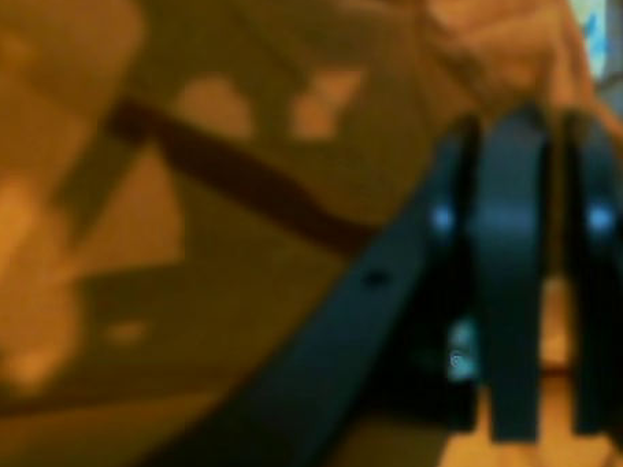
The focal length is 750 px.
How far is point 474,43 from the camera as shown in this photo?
5.13 inches

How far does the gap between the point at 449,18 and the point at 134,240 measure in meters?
0.07

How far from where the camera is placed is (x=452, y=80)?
0.13m

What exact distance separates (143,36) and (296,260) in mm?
48

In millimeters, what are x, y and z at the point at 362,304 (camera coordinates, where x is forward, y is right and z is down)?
(81, 6, 7)

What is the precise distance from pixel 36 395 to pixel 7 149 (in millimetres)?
46

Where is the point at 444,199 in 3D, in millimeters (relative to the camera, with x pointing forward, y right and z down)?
(94, 17, -4)

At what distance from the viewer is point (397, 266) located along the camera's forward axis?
86 mm

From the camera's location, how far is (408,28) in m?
0.13

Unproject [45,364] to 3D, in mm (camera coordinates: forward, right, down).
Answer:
(151, -44, 23)

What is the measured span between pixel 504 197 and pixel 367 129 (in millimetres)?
53

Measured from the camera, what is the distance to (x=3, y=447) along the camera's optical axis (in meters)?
0.15

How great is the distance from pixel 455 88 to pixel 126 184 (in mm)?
58

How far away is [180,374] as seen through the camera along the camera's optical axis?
0.508ft

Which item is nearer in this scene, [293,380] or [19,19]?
[293,380]

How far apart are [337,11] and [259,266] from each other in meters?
0.05

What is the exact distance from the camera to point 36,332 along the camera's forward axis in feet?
0.49

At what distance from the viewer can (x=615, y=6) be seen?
0.15 metres

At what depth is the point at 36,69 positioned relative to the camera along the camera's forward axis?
0.13m
